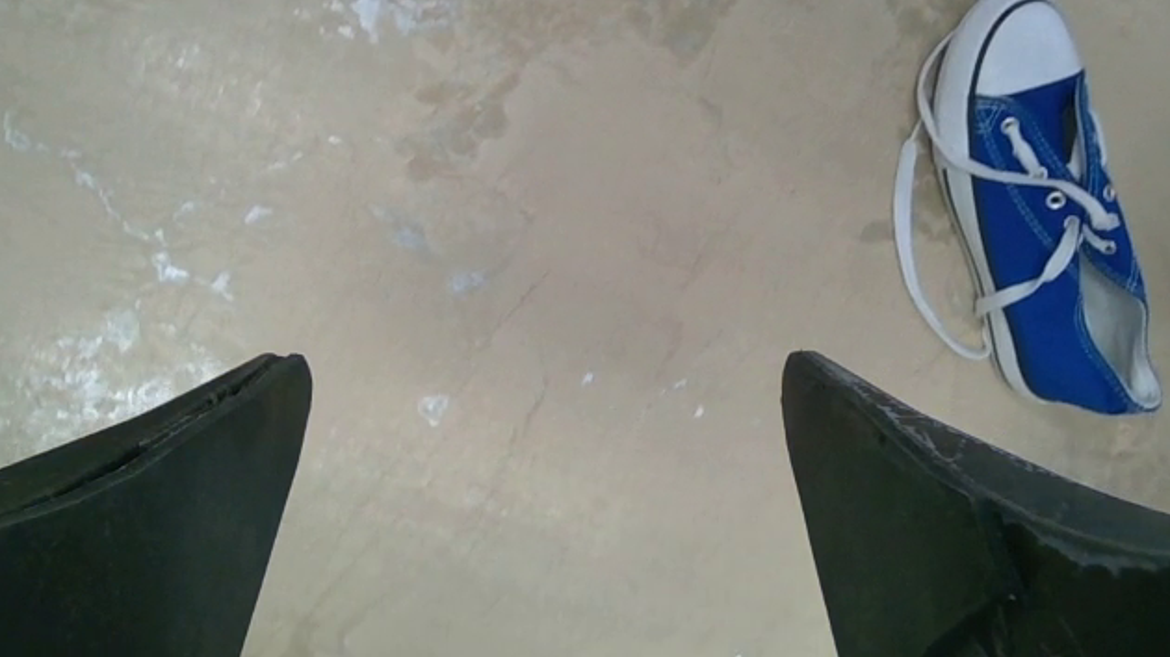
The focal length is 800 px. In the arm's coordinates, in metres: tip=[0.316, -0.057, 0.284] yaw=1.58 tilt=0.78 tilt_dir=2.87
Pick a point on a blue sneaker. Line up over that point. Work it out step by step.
Blue sneaker: pixel (1013, 128)
Spot straight below the gripper: (425, 235)
Offset right in the image ≈ 0.320 m
Offset up in the image ≈ 0.059 m
Image right, in the arm's axes = (cos(yaw), sin(yaw)) = (cos(1.58), sin(1.58)) = (-0.009, 1.000)
Image up, in the arm's axes = (-sin(yaw), cos(yaw)) = (-1.000, -0.009)
Move = offset right × image right + offset up × image up = 0.320 × (-0.009, 1.000) + 0.059 × (-1.000, -0.009) = (-0.062, 0.319) m
Target = tip + move = (0.316, -0.057) + (-0.062, 0.319) = (0.254, 0.262) m
Length of the move = √((-0.062)² + 0.319²) = 0.325 m
Lined up before moving (within 0.02 m)? 0.325 ≥ 0.02, so no
